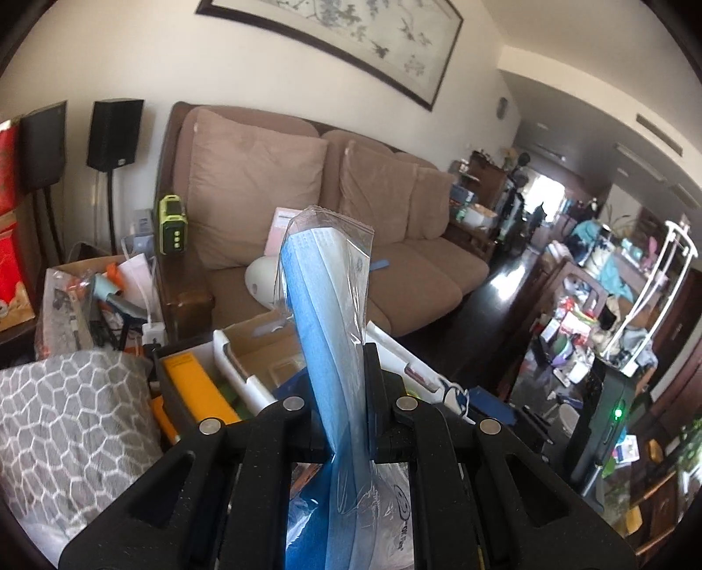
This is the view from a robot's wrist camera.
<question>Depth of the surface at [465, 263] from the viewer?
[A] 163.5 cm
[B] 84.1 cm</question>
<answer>[A] 163.5 cm</answer>
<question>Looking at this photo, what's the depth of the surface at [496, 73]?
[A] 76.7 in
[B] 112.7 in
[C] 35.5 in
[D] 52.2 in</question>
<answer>[A] 76.7 in</answer>
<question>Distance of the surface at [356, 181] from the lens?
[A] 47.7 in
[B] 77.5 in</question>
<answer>[A] 47.7 in</answer>
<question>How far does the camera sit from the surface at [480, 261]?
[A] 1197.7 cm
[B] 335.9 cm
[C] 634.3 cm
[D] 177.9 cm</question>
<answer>[D] 177.9 cm</answer>
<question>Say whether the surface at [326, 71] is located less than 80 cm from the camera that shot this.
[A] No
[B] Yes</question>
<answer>[A] No</answer>
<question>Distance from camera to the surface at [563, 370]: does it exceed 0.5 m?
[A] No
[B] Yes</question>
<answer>[B] Yes</answer>
